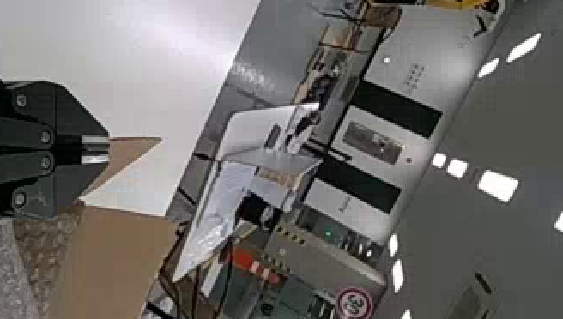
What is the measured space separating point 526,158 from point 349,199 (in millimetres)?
6136

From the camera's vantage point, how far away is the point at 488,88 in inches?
311.97

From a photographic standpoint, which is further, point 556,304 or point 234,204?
point 556,304

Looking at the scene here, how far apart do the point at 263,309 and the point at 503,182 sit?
26.975 feet

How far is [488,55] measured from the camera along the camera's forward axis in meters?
9.241

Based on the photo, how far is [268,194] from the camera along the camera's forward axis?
150.4 cm

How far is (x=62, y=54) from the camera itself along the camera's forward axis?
0.305m

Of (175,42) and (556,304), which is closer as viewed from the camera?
(175,42)

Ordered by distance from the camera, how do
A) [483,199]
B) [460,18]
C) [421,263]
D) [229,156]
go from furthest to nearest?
[460,18], [421,263], [483,199], [229,156]

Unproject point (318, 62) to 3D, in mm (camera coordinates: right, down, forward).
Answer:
(455, -1220, 4662)

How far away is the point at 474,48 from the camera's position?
9.293 metres

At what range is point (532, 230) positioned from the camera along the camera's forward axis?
11.721ft

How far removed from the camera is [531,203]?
12.706 feet

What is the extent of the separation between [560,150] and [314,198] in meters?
7.185

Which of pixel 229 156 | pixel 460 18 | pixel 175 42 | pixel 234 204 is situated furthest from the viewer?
pixel 460 18

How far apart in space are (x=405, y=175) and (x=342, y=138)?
1.929 m

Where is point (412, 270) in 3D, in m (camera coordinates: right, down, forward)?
(2.312, 1.961, 6.776)

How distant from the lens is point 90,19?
31.4 cm

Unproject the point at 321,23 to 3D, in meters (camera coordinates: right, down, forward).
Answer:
(0.438, -1.507, 4.079)

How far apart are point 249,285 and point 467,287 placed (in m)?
7.584

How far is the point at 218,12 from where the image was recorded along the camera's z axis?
49.5 centimetres

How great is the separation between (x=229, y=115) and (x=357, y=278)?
24.790 ft
